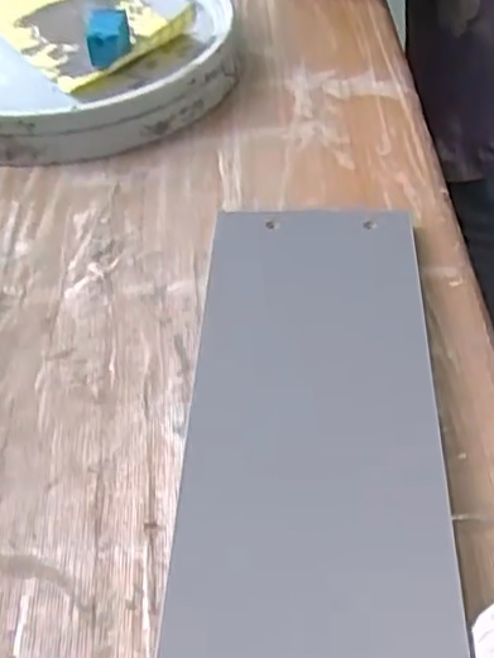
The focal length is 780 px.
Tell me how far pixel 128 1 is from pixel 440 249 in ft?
1.370

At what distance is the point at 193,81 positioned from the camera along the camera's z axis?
0.624m

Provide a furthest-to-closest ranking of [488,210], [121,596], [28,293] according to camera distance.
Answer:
[488,210]
[28,293]
[121,596]

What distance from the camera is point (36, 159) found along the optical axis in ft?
2.000

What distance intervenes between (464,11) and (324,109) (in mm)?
485

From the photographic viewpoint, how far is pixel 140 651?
33.0 cm

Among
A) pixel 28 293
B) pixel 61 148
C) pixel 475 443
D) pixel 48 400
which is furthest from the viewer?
pixel 61 148

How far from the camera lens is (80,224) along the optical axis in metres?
0.563

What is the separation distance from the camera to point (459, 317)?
1.544 feet

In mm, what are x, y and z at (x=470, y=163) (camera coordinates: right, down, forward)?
(316, -229, 1117)

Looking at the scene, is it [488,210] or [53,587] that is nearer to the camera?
[53,587]

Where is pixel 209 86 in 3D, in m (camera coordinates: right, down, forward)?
(-0.029, -0.192, 0.667)

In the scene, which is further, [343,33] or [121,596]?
[343,33]

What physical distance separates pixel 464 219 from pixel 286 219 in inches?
29.20

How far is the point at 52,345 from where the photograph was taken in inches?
18.59

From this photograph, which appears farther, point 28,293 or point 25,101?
point 25,101

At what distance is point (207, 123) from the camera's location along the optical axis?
650 millimetres

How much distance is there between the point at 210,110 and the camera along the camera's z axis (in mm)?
667

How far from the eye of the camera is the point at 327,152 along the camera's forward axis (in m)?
0.610

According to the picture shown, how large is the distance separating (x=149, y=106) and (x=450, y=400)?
1.098ft

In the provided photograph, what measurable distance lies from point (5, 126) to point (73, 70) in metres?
0.108

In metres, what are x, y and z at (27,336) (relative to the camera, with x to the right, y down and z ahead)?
(-0.131, 0.006, 0.478)

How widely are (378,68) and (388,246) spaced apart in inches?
9.63
